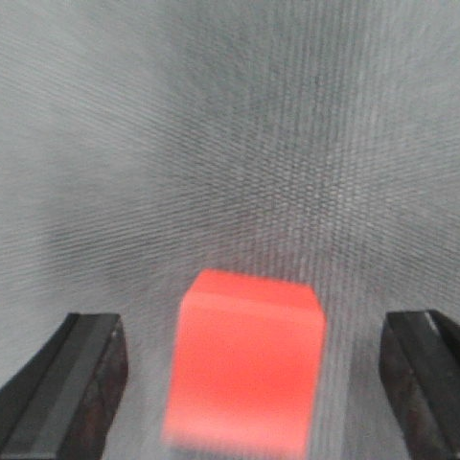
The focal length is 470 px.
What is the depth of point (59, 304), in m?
0.137
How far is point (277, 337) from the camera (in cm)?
10.3
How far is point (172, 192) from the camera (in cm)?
13.5
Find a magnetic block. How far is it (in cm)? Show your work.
Pixel: (251, 333)
Endpoints: (175, 354), (318, 376)
Size in the image = √((318 − 175)² + (376 − 354)²) = 145 px
True size ≈ 3.2 cm
Depth = focal length × true size / size in the image = 470 × 3.2 / 145 = 10.4 cm
